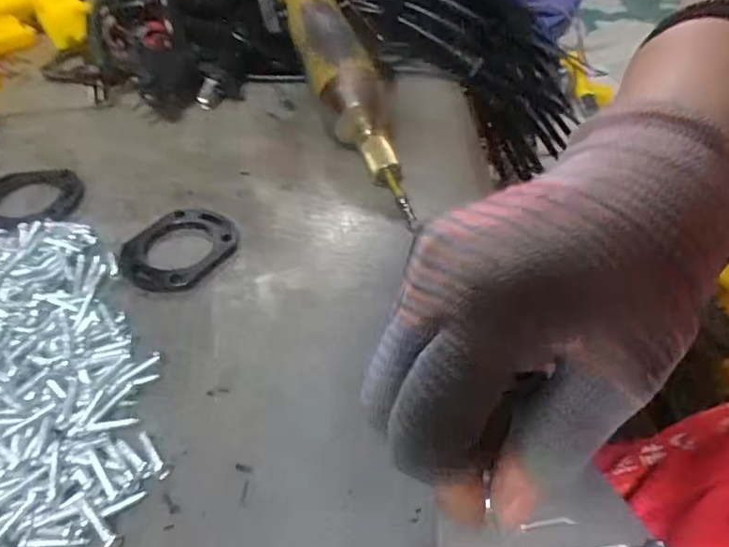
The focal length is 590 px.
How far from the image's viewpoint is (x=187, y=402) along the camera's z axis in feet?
0.818

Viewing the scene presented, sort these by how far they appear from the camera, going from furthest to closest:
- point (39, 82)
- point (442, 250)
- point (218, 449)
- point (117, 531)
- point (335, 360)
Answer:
point (39, 82) > point (335, 360) > point (218, 449) > point (117, 531) > point (442, 250)

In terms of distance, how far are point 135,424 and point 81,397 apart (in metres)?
0.026

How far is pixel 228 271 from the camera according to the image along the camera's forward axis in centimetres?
30.1

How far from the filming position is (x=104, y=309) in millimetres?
278

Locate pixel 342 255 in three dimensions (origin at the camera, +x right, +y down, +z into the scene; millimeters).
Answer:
(-11, -9, 310)

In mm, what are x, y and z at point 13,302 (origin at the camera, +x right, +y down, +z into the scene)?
(-156, 13, 270)

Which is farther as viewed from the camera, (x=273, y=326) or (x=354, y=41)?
(x=354, y=41)

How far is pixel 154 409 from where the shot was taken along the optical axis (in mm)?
245

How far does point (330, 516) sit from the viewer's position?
8.40 inches

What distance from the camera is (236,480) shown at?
22.4cm

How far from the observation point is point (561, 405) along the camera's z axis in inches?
6.38

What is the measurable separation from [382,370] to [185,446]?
0.351ft

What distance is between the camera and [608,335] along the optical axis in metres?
0.153

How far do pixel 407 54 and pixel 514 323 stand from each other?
325 millimetres

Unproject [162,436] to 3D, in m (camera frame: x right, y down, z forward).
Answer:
(-0.079, 0.064, 0.236)

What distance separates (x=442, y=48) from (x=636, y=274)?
12.29 inches

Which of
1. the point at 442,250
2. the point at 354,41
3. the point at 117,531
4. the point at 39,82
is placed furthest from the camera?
the point at 39,82

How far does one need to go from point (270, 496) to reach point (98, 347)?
0.342 feet

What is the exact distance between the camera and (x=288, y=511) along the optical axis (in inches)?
8.49

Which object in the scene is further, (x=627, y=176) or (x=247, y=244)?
(x=247, y=244)

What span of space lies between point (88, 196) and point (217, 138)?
0.289 ft

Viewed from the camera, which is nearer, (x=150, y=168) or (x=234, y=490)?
(x=234, y=490)
